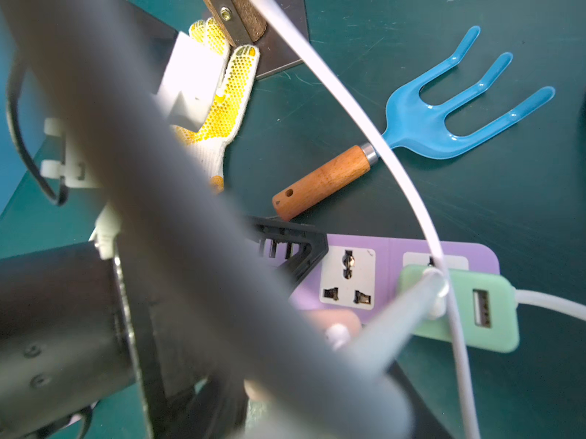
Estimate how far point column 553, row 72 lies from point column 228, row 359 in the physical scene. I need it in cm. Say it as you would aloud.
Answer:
Twenty-seven centimetres
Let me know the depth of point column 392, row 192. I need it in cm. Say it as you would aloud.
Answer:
Nineteen centimetres
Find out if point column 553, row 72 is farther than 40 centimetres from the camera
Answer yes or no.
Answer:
No
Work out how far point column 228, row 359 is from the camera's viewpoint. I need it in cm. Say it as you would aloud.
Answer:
Six centimetres
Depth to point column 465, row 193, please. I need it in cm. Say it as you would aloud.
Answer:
Seventeen centimetres
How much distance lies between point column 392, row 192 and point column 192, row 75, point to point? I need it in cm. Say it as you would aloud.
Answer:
Fifteen centimetres
